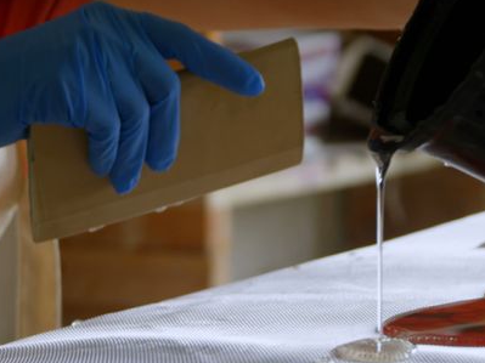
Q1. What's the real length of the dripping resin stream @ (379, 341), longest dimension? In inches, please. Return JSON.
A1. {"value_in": 4.9}

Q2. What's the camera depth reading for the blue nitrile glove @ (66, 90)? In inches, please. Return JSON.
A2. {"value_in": 41.7}

